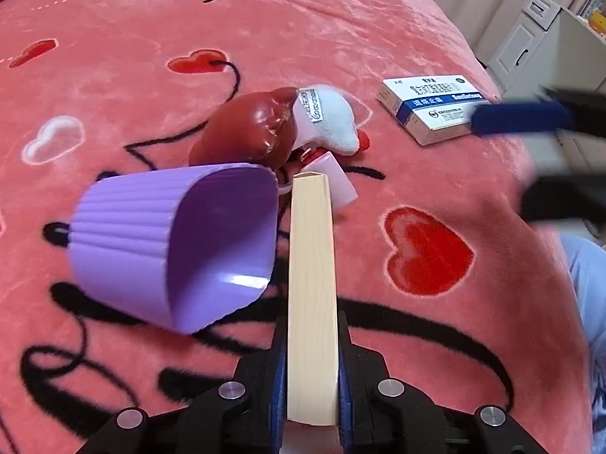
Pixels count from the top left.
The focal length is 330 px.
toward the pink clip located at [337, 179], the camera-relative depth direction for the long tan box located at [311, 278]: farther
The way the long tan box located at [311, 278] must go, vertically in the frame, to land at the brown plush toy located at [255, 130] is up.
Looking at the image, the pink clip located at [337, 179] is positioned relative to the long tan box located at [311, 278] in this vertical direction: up.
